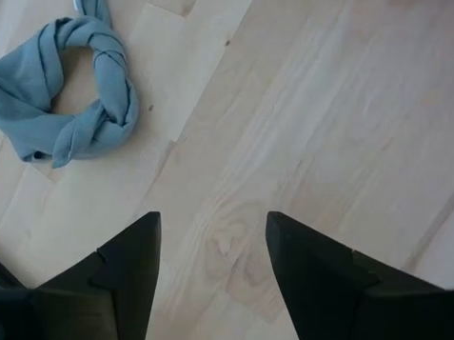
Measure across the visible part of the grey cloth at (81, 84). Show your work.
True size ≈ 12.7 cm
Opposite edges: (9, 138), (124, 53)
Size in pixels = √((124 - 9)² + (138 - 53)²) = 143 px
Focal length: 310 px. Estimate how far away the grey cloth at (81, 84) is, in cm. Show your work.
Distance = focal length · true size / size in pixels = 310 · 12.7 / 143 = 27.5 cm
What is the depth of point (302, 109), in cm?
22.9
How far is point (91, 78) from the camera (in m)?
0.30
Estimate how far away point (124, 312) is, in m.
0.07
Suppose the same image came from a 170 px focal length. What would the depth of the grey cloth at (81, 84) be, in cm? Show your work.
Distance = focal length · true size / size in pixels = 170 · 12.7 / 143 = 15.1 cm
